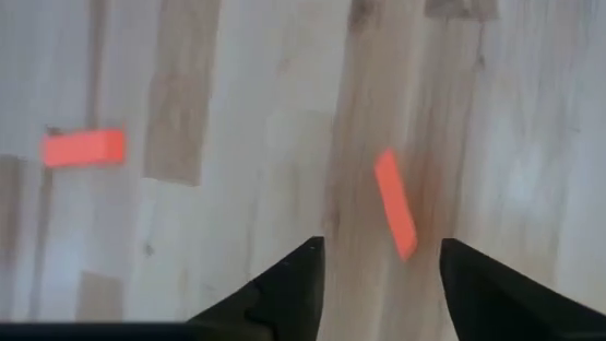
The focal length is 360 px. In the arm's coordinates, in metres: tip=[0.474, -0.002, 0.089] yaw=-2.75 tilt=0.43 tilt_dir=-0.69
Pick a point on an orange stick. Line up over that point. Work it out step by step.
Orange stick: pixel (401, 223)
Spot straight below the gripper: (404, 227)
Error right in the picture ≈ -0.002 m
Error up in the picture ≈ 0.003 m
Picture right, in the arm's axes = (cos(yaw), sin(yaw)) = (cos(-2.75), sin(-2.75)) = (-0.924, -0.382)
Picture up, in the arm's axes = (-sin(yaw), cos(yaw)) = (0.382, -0.924)
Move = error right × picture right + error up × picture up = -0.002 × (-0.924, -0.382) + 0.003 × (0.382, -0.924) = (0.003, -0.002) m
New position = tip + move = (0.474, -0.002) + (0.003, -0.002) = (0.477, -0.004) m
Length of the move = √(0.003² + (-0.002)²) = 0.004 m
Lined up already (within 0.02 m)? 0.004 < 0.02, so yes
